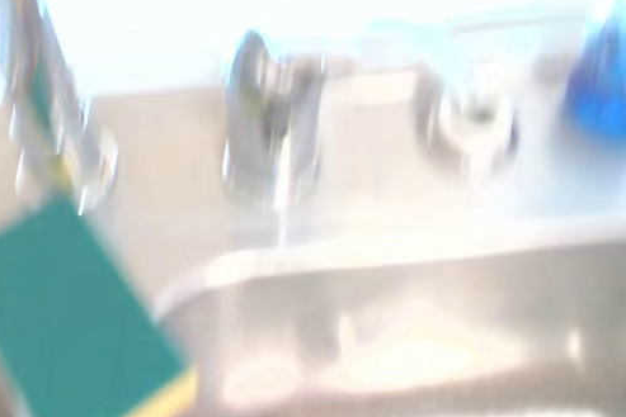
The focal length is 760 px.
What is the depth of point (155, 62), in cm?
55.7
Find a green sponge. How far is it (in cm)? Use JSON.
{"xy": [99, 378], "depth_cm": 28.9}
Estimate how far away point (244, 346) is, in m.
0.346
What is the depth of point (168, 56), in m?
0.556
